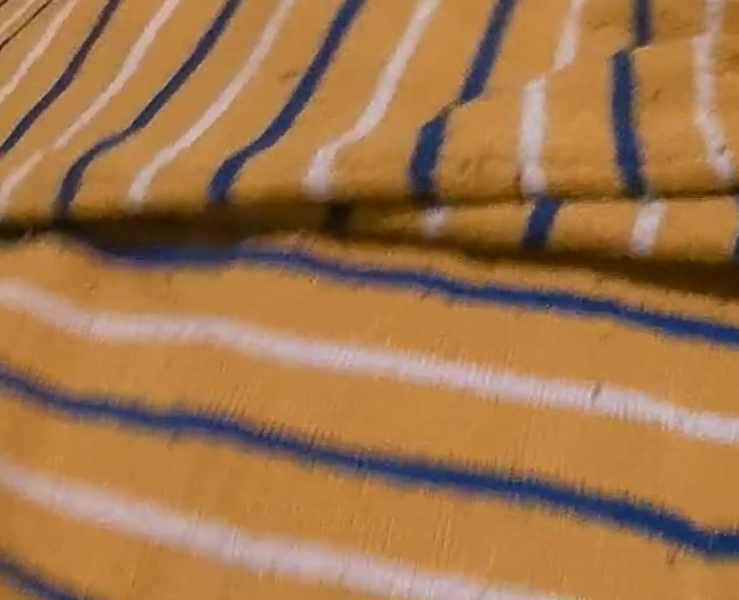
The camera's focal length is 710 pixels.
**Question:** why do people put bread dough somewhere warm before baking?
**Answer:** Warmth helps the yeast work faster so the dough rises.

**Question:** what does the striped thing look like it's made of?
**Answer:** It looks like soft woven fabric.

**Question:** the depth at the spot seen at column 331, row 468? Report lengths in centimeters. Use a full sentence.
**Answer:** The camera depth at the spot seen at column 331, row 468 is 12.8 centimeters.

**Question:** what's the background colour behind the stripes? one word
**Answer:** Mustard

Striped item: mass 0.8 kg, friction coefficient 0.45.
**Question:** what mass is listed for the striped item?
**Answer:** The listed mass is 0.8 kg.

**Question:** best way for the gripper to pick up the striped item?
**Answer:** Pinch a loose fold gently and lift slowly so it doesn't snag.

